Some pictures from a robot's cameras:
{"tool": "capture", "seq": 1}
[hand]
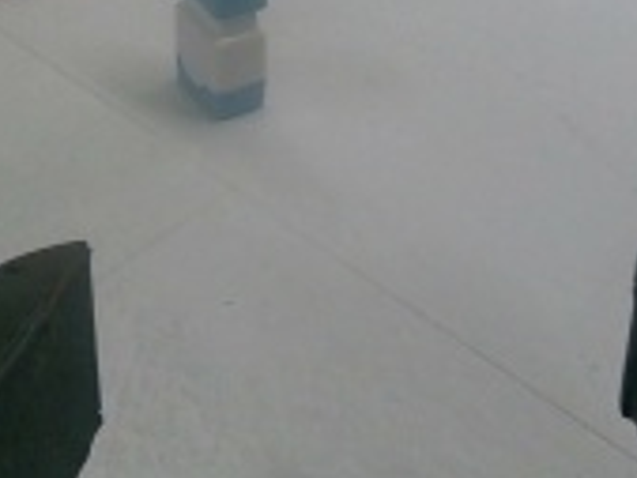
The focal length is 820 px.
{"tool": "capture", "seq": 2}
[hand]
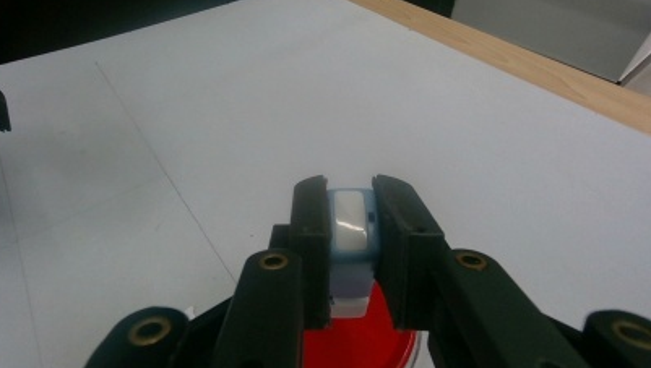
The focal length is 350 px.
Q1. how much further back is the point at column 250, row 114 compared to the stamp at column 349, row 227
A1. 7.8 inches.

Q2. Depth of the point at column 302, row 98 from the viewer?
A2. 11.9 inches.

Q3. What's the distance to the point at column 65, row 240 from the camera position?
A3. 8.1 inches.

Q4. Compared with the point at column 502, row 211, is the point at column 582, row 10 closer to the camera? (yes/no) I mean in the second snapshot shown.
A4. No.

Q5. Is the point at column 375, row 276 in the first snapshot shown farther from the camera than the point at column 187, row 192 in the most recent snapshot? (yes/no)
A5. No.

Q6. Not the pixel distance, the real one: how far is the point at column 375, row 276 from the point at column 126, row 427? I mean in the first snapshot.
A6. 2.5 inches.

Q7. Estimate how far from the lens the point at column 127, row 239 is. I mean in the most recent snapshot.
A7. 8.1 inches.

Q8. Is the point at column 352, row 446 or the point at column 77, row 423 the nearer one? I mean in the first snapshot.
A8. The point at column 77, row 423.

